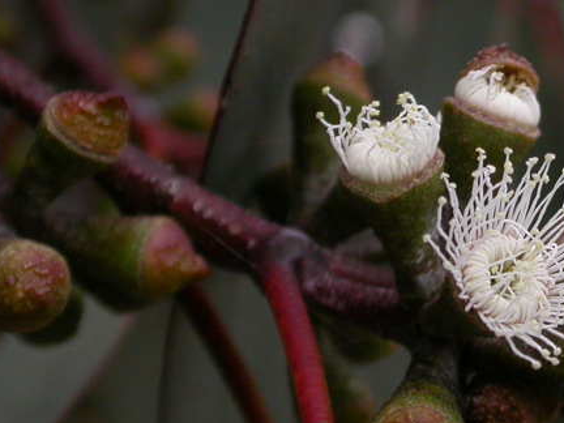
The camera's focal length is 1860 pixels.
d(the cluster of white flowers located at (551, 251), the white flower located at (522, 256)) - 0.003 m
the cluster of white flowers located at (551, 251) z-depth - 0.125 m
